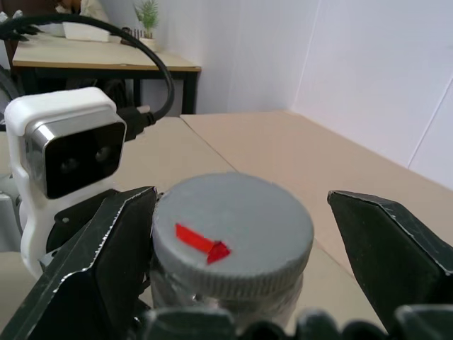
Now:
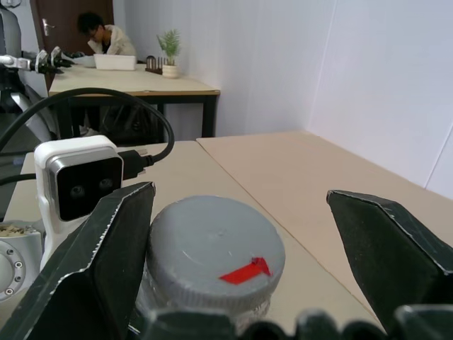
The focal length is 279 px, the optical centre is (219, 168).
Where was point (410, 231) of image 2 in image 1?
on the gripper
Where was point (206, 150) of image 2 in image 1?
[191, 127]
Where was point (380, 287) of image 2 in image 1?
on the gripper
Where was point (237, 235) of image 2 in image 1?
moved
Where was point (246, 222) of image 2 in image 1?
moved
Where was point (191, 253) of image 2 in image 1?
moved
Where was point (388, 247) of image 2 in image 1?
on the gripper
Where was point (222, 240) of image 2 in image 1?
moved
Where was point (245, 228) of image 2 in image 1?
moved
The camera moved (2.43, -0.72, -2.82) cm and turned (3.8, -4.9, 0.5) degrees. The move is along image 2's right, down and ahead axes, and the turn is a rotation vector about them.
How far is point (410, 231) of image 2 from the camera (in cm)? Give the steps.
Same point in image 1: it moves with the camera, so can't triangulate
Estimated depth ~ 6.6 cm
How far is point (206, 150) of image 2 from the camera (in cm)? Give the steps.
Same point in image 1: (191, 127)
Lens distortion: small
With the camera's turn undone = (191, 127) rotated by (-3.8, 4.9, -0.5) degrees = (215, 146)
Disparity in x = 215 - 206 = 9 px, too small to triangulate
Estimated depth ~ 76.1 cm
